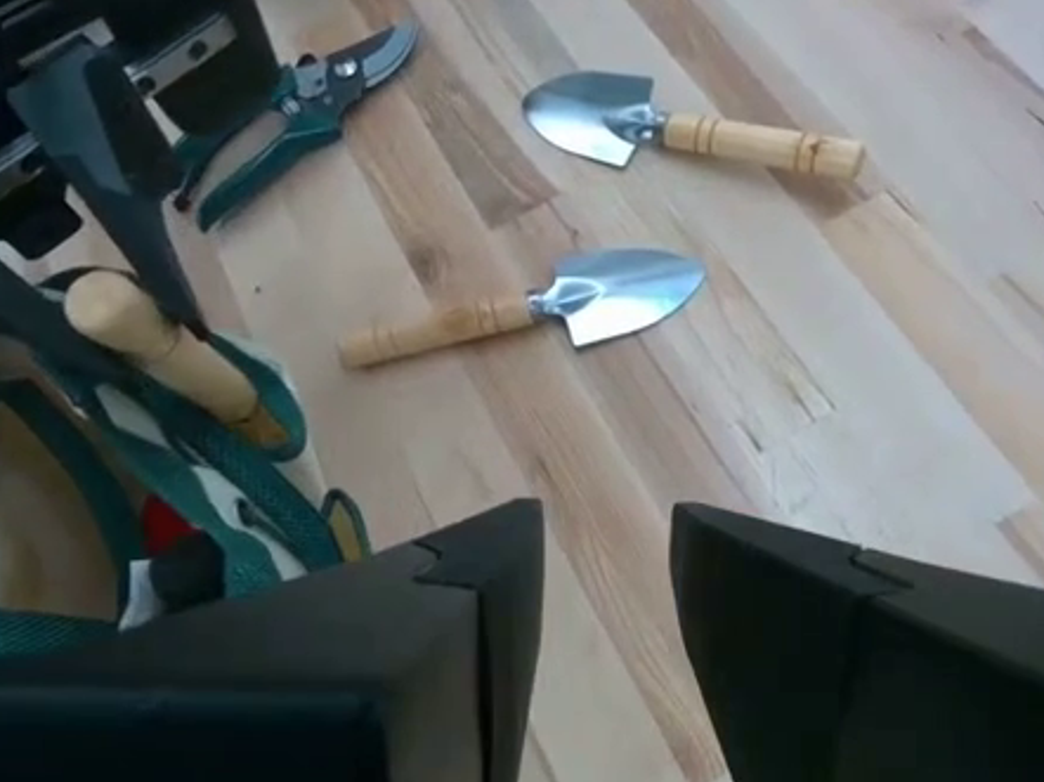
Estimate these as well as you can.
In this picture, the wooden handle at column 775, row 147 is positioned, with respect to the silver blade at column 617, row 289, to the right.
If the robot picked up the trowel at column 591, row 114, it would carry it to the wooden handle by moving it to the right in the frame.
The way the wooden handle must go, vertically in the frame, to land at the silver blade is down.
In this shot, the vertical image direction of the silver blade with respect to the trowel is down.
